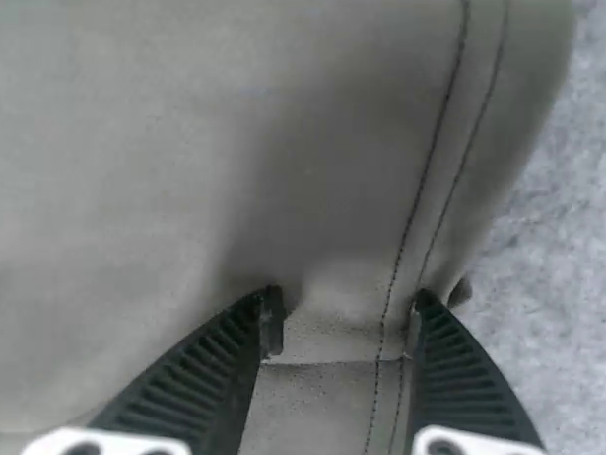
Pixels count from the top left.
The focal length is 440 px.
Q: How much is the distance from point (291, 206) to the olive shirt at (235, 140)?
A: about 22 mm
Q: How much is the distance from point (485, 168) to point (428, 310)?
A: about 39 mm
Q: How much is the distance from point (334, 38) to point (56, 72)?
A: about 64 mm
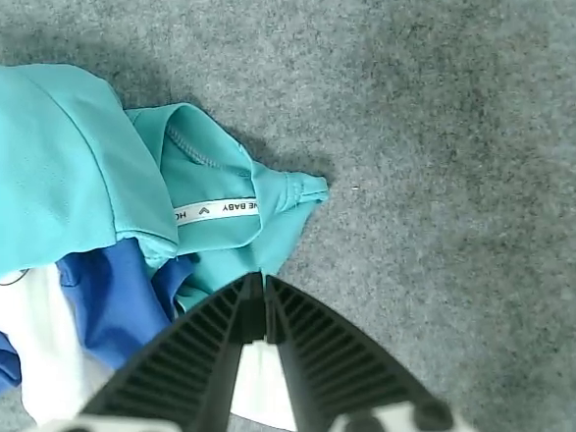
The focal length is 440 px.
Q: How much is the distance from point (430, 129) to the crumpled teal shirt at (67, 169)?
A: about 186 mm
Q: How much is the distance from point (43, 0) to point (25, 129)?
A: about 125 mm
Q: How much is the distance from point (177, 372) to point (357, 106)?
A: about 197 mm
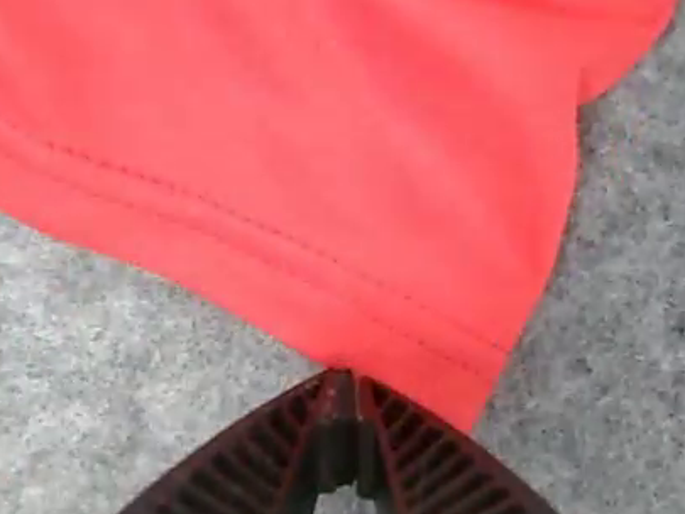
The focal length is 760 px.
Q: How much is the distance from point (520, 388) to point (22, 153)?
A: about 97 mm
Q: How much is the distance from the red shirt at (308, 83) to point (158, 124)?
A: about 28 mm
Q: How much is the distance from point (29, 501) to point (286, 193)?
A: about 70 mm
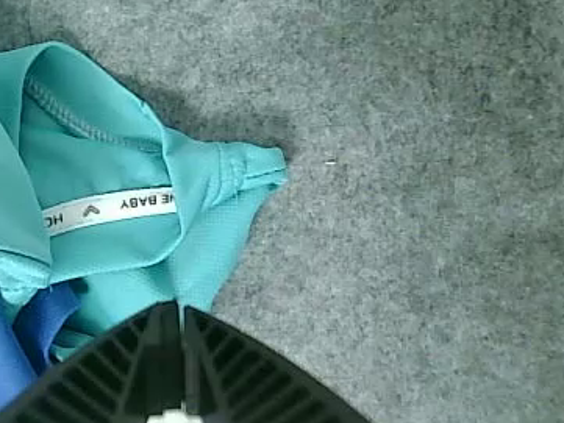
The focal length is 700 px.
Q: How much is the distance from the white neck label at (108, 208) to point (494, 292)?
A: about 140 mm
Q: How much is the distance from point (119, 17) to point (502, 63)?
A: about 137 mm
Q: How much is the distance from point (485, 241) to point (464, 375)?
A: about 50 mm
